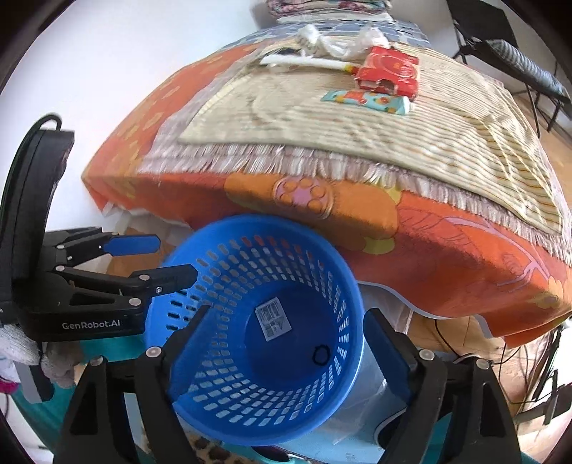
Find the distance between the spot at pixel (169, 313) and the camera. Use m. 0.260 m
How long would a straight line from the spot at pixel (458, 308) to the spot at pixel (284, 430) be? Use m. 0.253 m
Hey, which is nearer the camera, the spot at pixel (458, 308) or the spot at pixel (321, 212)? The spot at pixel (321, 212)
If I'm looking through this camera, how far away is the spot at pixel (286, 194)? Use m. 0.182 m
Find which of the spot at pixel (284, 430) and the spot at pixel (228, 162) lies farther from the camera. The spot at pixel (228, 162)
If I'm looking through this camera, how far away is the spot at pixel (357, 336)? Use m. 0.170 m
Using depth, how far is the spot at pixel (169, 313) from the spot at pixel (357, 336)? Use m. 0.238 m
Estimate the real-world distance between the spot at pixel (228, 162) and the spot at pixel (321, 212). Use m. 0.118 m
